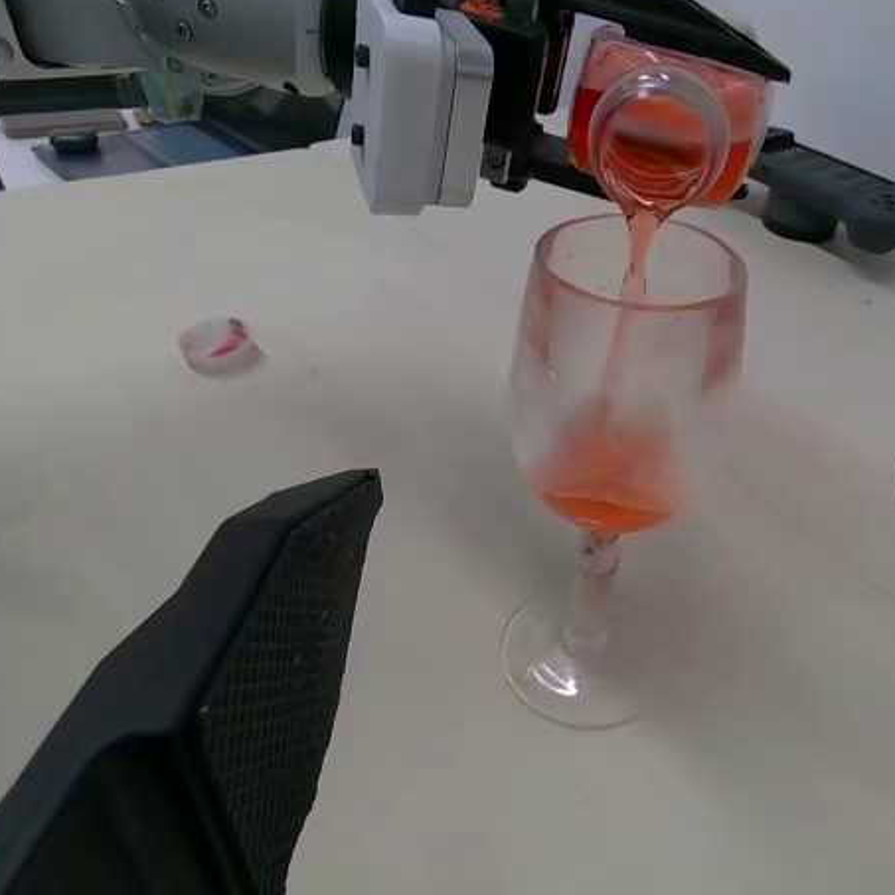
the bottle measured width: 53 millimetres
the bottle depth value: 207 millimetres
